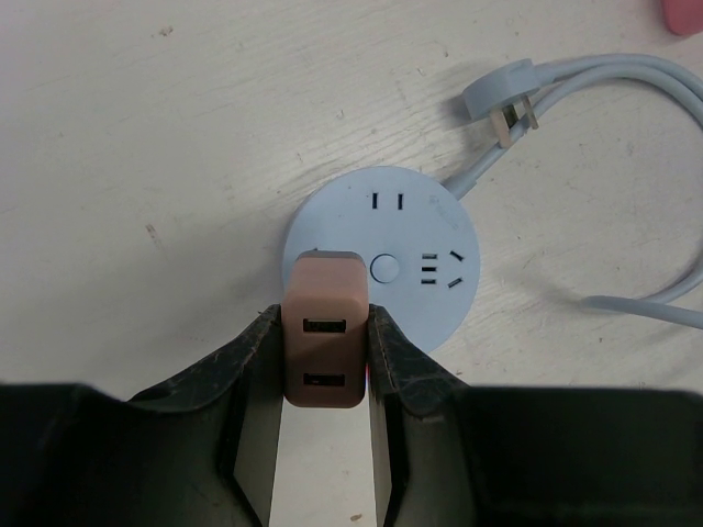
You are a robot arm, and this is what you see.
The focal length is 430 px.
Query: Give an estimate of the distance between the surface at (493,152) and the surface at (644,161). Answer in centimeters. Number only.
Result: 10.5
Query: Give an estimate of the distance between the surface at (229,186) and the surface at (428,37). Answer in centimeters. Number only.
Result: 13.5
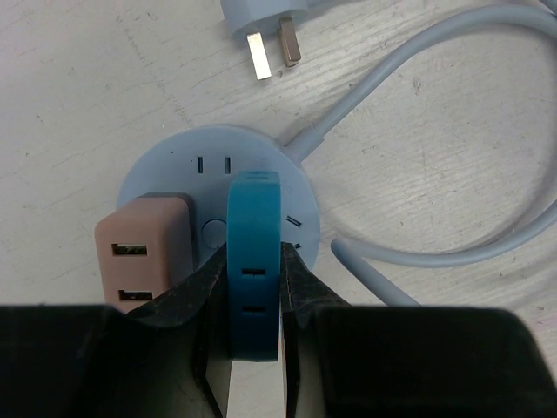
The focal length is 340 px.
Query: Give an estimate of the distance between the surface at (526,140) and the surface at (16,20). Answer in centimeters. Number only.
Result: 26.9
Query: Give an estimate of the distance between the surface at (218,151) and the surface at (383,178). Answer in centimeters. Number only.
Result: 9.0
